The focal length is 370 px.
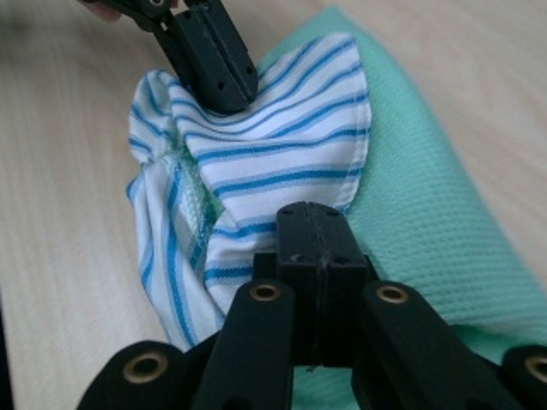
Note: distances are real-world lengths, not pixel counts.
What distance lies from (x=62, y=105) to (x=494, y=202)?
233 millimetres

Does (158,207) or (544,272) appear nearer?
(158,207)

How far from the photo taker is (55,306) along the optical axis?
0.492 ft

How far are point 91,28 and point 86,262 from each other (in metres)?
0.185

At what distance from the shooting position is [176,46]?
0.473 feet

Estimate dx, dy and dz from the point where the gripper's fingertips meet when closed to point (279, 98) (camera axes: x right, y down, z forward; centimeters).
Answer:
(-0.5, -5.2, 4.6)

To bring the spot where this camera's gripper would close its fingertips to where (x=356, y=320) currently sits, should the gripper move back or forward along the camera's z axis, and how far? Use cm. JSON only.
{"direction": "back", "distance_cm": 4.0}

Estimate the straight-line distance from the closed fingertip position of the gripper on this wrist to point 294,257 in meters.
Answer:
0.038

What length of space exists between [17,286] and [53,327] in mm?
28

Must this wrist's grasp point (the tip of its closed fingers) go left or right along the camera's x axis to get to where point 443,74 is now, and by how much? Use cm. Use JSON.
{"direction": "right", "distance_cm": 8.1}

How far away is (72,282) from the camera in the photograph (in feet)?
0.508

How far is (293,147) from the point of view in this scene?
138mm

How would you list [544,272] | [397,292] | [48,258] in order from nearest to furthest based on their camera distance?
1. [397,292]
2. [544,272]
3. [48,258]

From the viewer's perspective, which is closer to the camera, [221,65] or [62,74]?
[221,65]

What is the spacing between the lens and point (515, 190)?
0.154m

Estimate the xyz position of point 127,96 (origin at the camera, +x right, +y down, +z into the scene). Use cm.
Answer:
(-8.5, -6.3, 21.4)

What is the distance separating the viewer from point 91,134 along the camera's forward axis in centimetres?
20.1

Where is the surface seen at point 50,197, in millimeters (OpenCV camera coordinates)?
(-110, -4, 181)

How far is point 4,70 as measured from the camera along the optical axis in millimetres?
245

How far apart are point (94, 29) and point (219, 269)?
0.242m

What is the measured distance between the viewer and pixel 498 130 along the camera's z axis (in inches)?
6.73

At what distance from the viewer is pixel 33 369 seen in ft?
0.452

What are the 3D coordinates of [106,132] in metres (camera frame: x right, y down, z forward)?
(-0.090, -0.039, 0.200)

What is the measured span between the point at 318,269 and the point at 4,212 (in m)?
0.177

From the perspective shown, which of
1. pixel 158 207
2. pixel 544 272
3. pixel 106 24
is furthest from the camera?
pixel 106 24

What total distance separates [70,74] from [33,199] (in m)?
0.095
